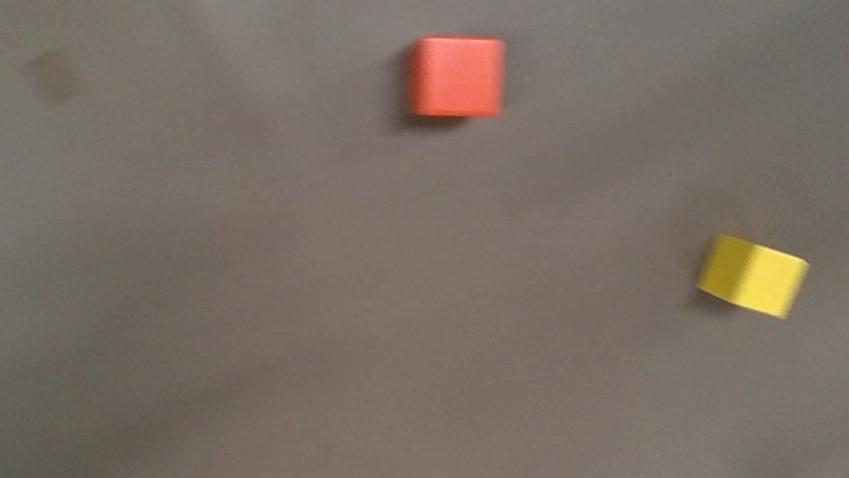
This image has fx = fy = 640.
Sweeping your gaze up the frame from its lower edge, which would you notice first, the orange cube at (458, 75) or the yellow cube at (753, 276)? the yellow cube
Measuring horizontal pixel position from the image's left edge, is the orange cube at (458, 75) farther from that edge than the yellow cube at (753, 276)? no
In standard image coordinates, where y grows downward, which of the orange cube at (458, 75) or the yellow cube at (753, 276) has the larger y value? the yellow cube
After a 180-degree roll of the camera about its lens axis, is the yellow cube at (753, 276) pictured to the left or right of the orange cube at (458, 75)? left
